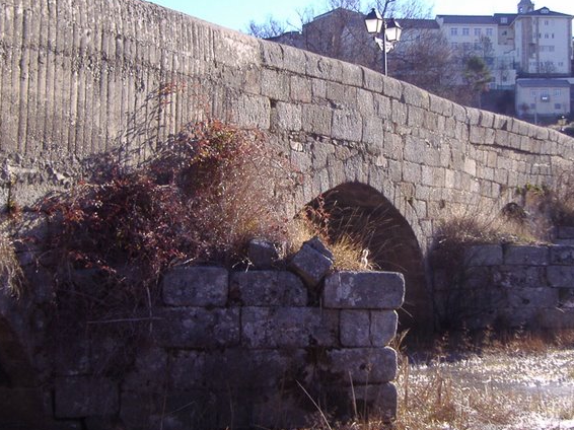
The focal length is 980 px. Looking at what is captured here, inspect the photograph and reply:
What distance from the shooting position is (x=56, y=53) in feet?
20.0

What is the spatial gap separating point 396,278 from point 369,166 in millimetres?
3355

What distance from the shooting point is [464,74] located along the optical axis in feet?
129

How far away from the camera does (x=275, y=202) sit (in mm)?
7467

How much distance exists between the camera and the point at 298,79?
28.1ft

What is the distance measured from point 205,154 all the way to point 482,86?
118 feet

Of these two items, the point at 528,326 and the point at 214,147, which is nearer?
the point at 214,147

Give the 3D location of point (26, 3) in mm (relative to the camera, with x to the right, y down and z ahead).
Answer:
(-1585, -1289, 5922)

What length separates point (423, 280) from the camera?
11493 mm

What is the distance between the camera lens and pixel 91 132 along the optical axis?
6.33 metres

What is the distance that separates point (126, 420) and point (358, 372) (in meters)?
1.52

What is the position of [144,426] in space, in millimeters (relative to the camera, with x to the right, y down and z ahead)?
(-855, 1267, 5946)

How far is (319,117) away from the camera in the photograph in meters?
8.88

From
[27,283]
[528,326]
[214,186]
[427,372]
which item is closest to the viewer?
[27,283]

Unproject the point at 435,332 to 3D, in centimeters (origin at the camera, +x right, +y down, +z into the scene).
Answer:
(178, 140, 1171)

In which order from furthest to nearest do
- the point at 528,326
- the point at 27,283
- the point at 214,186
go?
the point at 528,326
the point at 214,186
the point at 27,283

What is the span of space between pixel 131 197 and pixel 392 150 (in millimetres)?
4582

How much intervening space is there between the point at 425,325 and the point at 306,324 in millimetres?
5659

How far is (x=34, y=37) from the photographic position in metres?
5.97

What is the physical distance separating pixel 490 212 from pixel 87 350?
317 inches

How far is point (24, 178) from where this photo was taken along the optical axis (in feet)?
19.2

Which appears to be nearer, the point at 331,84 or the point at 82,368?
the point at 82,368

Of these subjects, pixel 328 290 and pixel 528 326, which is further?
pixel 528 326
